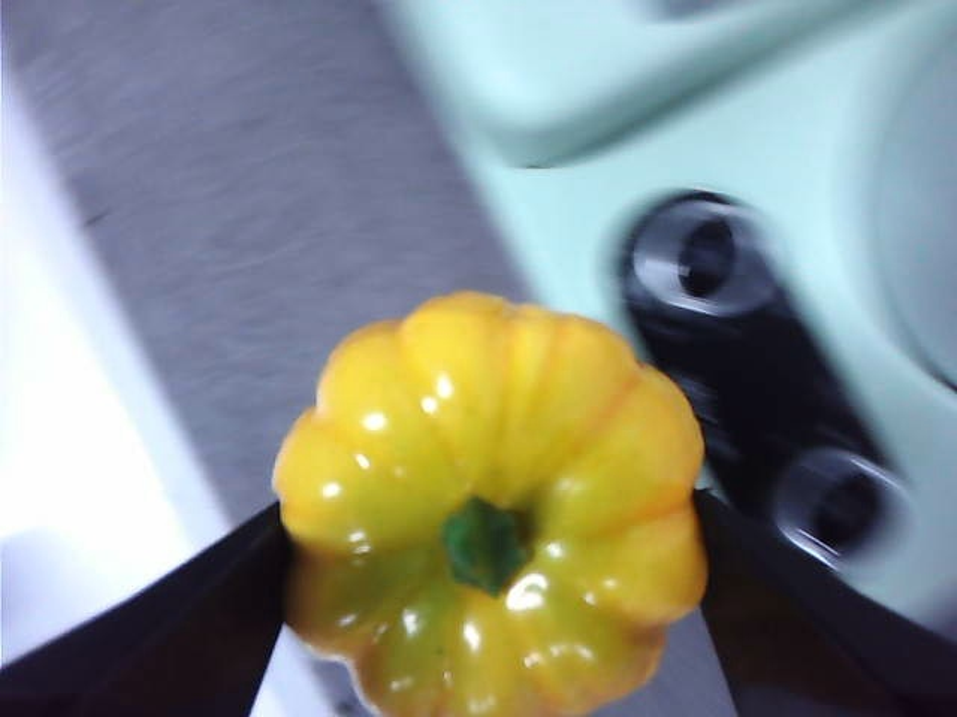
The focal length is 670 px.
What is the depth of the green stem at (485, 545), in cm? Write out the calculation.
Real size ≈ 1.3 cm
Edge pixels: (439, 530), (527, 559)
Size in the image = √((527 − 439)² + (559 − 530)²) = 93 px
Depth = focal length × real size / size in the image = 670 × 1.3 / 93 = 9.4 cm
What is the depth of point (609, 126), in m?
0.21
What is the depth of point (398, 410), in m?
0.10
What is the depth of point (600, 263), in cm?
21.3
